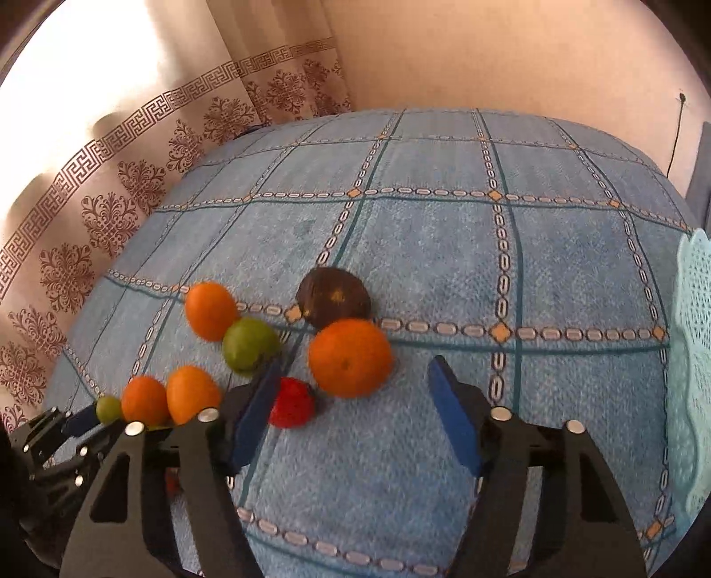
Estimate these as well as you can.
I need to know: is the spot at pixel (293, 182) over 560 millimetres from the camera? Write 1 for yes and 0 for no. 0
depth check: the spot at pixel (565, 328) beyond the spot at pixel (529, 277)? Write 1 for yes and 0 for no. 0
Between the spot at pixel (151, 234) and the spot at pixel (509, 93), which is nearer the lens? The spot at pixel (151, 234).
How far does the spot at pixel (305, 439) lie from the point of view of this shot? 125 millimetres.
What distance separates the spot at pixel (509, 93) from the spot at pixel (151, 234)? 1140 millimetres.
